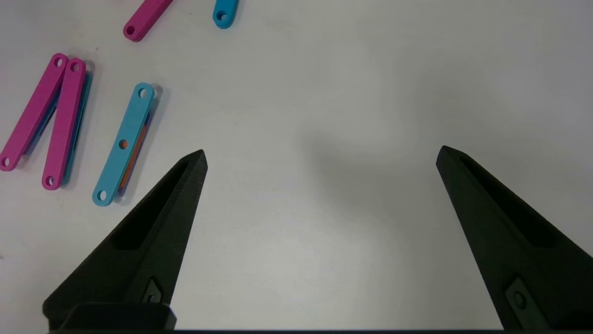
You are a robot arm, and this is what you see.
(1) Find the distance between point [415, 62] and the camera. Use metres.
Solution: 0.243 metres
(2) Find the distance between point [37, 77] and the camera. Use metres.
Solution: 0.311 metres
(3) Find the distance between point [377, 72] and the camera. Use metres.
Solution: 0.247 metres
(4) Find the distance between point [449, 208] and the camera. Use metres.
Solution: 0.228 metres
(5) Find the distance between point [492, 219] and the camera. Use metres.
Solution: 0.085 metres
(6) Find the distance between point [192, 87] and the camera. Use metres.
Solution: 0.277 metres
